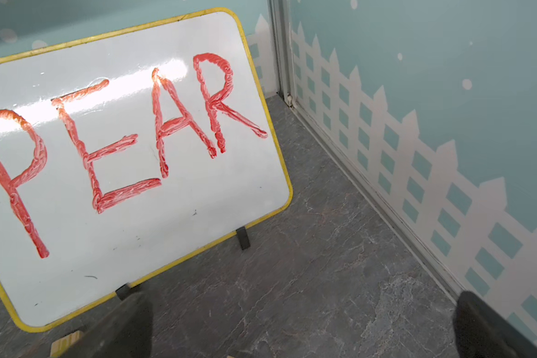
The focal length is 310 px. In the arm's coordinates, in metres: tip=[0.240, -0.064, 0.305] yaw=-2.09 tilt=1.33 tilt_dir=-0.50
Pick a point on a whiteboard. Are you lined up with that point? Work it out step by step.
Whiteboard: pixel (67, 235)
Spot straight below the gripper: below the image
Offset right in the image ~ -0.292 m
Offset up in the image ~ 0.167 m
Image right, in the arm's axes = (cos(yaw), sin(yaw)) = (cos(-2.09), sin(-2.09)) = (-0.496, -0.868)
Image up, in the arm's axes = (-sin(yaw), cos(yaw)) = (0.868, -0.496)
Move = offset right * image right + offset up * image up = -0.292 * (-0.496, -0.868) + 0.167 * (0.868, -0.496) = (0.290, 0.171) m
Target = tip + move = (0.240, -0.064) + (0.290, 0.171) = (0.530, 0.107) m
Length of the move = sqrt(0.290**2 + 0.171**2) = 0.337 m
Lined up (within 0.02 m)? 0.337 >= 0.02, so no
